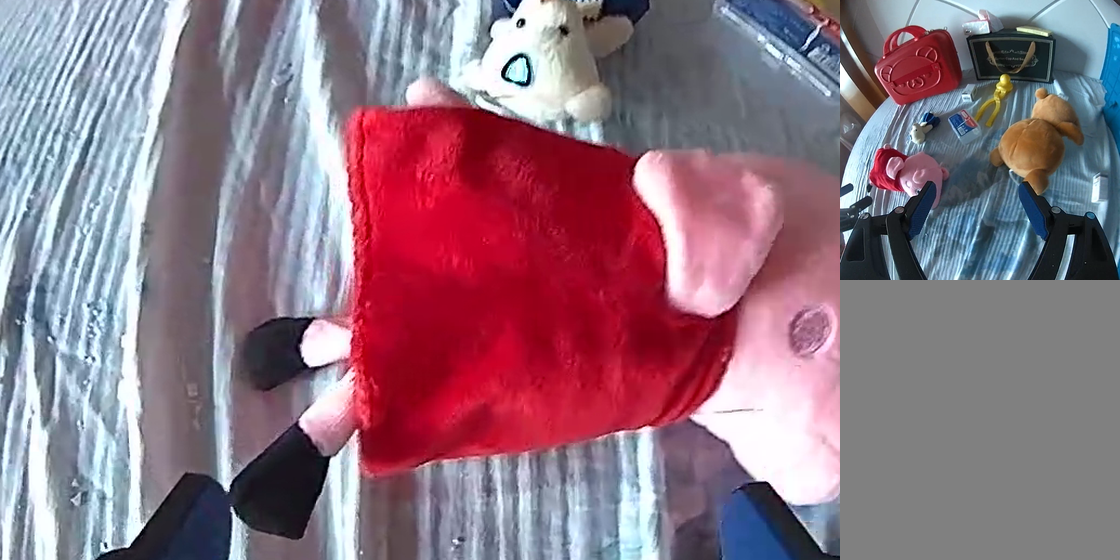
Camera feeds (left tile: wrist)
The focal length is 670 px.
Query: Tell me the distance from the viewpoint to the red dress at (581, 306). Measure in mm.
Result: 161 mm.
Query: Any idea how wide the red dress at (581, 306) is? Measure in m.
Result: 0.077 m.
